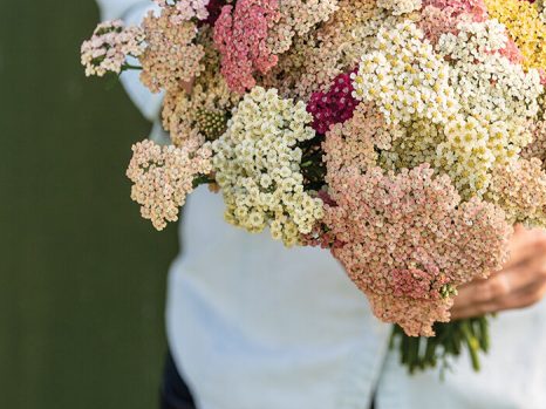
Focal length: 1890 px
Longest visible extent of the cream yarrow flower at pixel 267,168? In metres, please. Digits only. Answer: 0.078
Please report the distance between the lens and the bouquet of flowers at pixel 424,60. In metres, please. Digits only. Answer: 0.922
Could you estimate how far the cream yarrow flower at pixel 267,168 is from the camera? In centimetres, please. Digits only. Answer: 93.5
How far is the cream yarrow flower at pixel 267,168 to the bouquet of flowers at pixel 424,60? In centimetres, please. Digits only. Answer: 9.6
